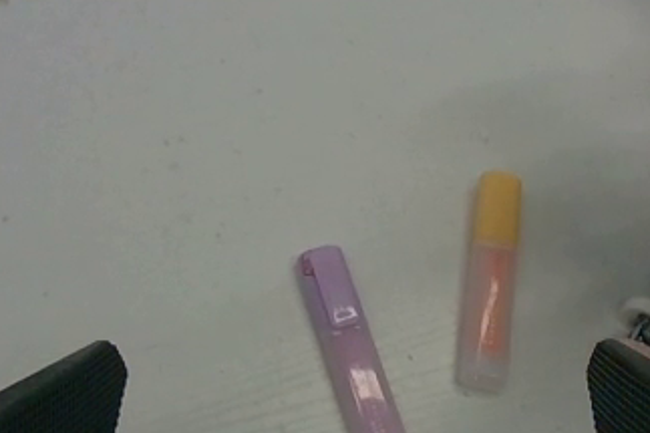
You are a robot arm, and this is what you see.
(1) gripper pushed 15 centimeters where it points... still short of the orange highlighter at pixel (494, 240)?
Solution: Yes
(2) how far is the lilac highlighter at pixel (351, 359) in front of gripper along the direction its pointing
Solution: 13.5 centimeters
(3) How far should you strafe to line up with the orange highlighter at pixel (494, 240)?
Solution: Right 6.4 centimeters
